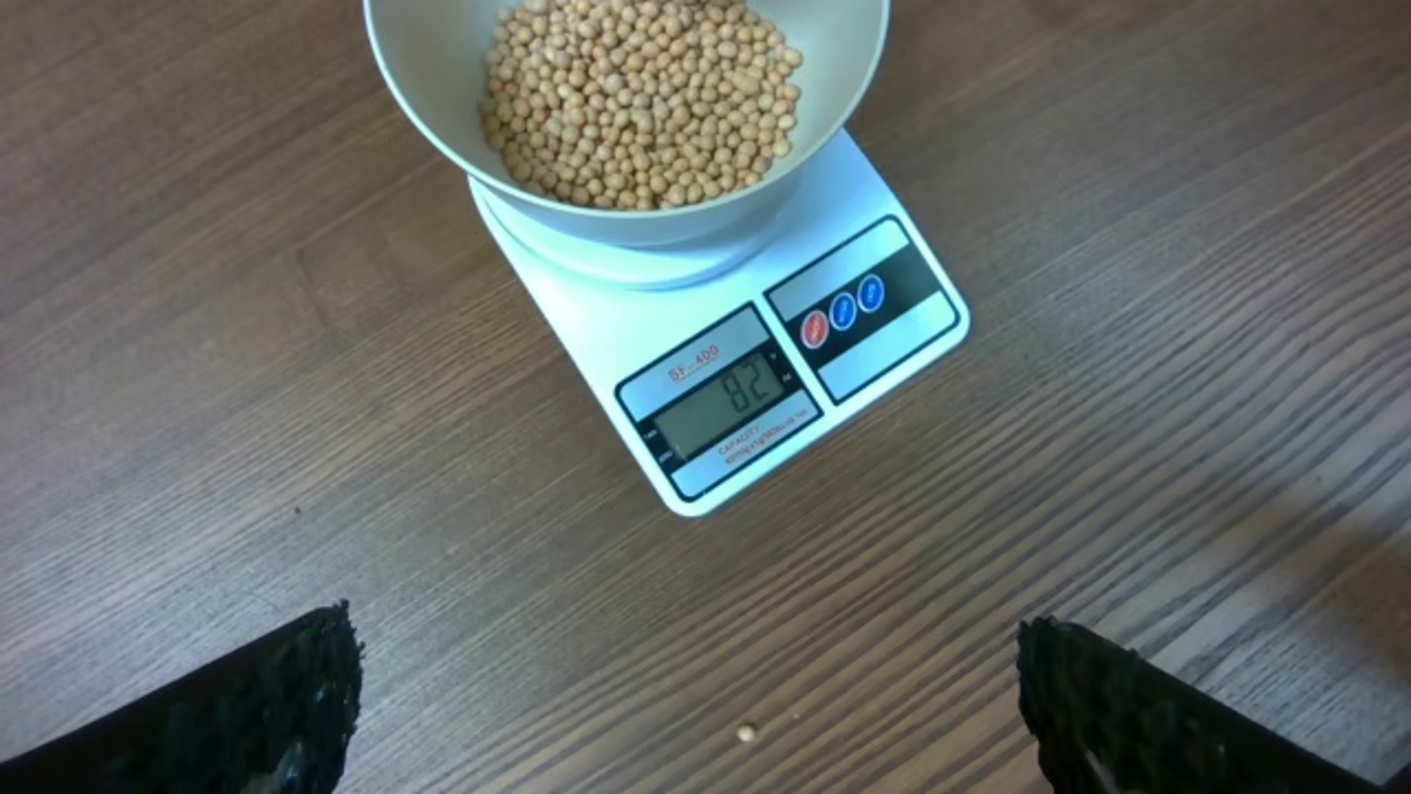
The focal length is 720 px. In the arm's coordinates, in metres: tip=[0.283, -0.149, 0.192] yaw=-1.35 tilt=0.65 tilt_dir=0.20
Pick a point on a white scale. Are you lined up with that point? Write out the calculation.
White scale: at (737, 360)
Spot straight below the gripper: (693, 575)
Gap right in the image ≈ 0.017 m
Gap up in the image ≈ 0.086 m
Image right, in the arm's axes = (cos(yaw), sin(yaw)) = (cos(-1.35), sin(-1.35)) = (0.219, -0.976)
Image up, in the arm's axes = (-sin(yaw), cos(yaw)) = (0.976, 0.219)
Move = gap right × image right + gap up × image up = 0.017 × (0.219, -0.976) + 0.086 × (0.976, 0.219) = (0.088, 0.002) m
Goal = tip + move = (0.283, -0.149) + (0.088, 0.002) = (0.371, -0.147) m
Length of the move = √(0.088² + 0.002²) = 0.088 m
Lined up (within 0.02 m)? 0.088 ≥ 0.02, so no
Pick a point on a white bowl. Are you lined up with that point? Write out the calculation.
White bowl: at (433, 34)
Spot straight below the gripper: (693, 575)
Gap right in the image ≈ -0.093 m
Gap up in the image ≈ 0.185 m
Image right, in the arm's axes = (cos(yaw), sin(yaw)) = (cos(-1.35), sin(-1.35)) = (0.219, -0.976)
Image up, in the arm's axes = (-sin(yaw), cos(yaw)) = (0.976, 0.219)
Move = gap right × image right + gap up × image up = -0.093 × (0.219, -0.976) + 0.185 × (0.976, 0.219) = (0.160, 0.131) m
Goal = tip + move = (0.283, -0.149) + (0.160, 0.131) = (0.443, -0.018) m
Length of the move = √(0.160² + 0.131²) = 0.207 m
Lined up (within 0.02 m)? 0.207 ≥ 0.02, so no
